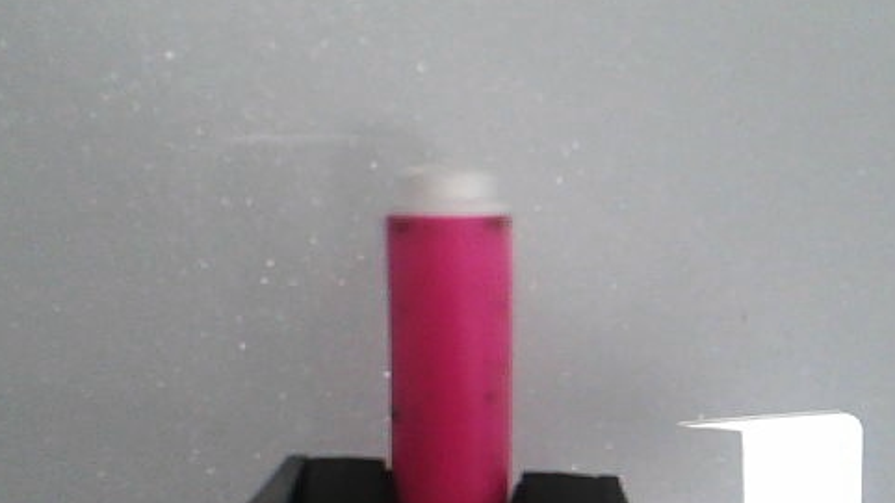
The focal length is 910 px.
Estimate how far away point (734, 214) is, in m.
0.124
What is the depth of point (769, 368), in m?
0.128
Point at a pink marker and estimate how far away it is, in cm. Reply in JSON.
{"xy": [450, 377], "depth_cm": 10.2}
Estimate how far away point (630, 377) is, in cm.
12.6
